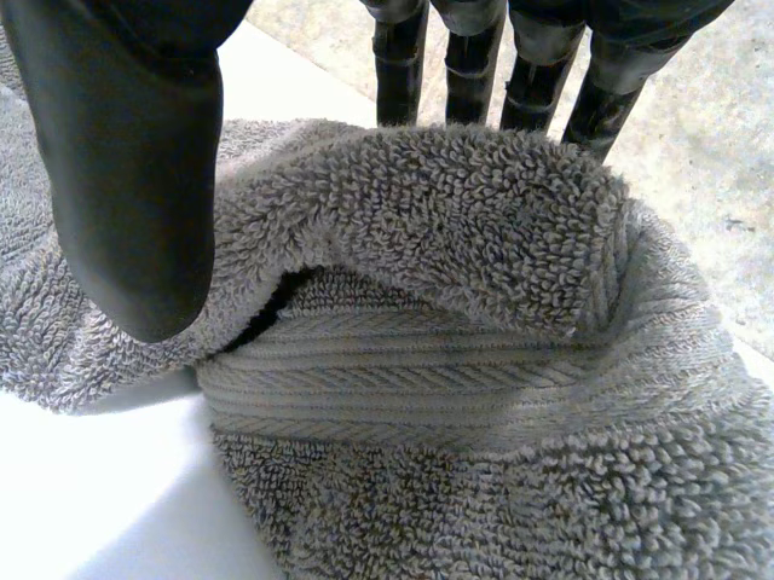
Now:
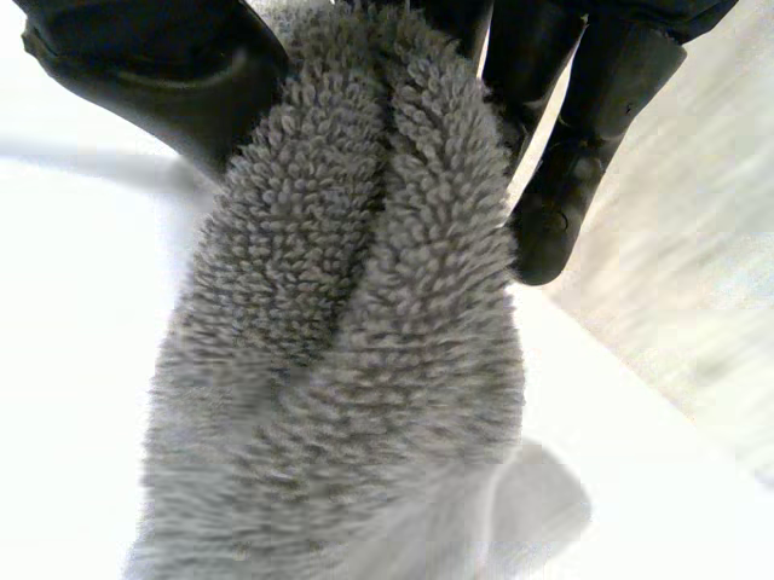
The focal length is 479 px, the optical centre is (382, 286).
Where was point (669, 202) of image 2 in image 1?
out of view
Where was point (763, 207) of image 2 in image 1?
out of view
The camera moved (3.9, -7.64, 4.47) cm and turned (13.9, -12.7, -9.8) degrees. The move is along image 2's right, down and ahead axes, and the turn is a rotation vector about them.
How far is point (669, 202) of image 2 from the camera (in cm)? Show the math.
Match in image 1: out of view, so can't triangulate
Estimated depth ≈ 52.4 cm
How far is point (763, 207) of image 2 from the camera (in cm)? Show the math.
Match in image 1: out of view, so can't triangulate
Estimated depth ≈ 46.7 cm
